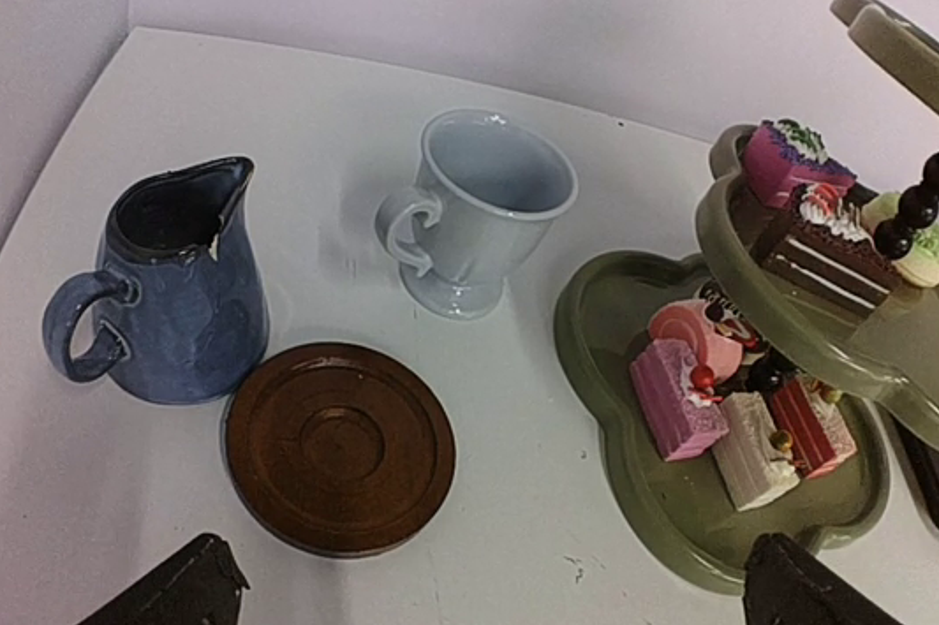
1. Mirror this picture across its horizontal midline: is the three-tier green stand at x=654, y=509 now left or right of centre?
right
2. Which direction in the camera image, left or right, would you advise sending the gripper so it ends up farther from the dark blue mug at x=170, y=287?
right
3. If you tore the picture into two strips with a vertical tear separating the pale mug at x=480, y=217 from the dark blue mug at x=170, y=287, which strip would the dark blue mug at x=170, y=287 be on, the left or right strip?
left
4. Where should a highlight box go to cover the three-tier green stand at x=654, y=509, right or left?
right
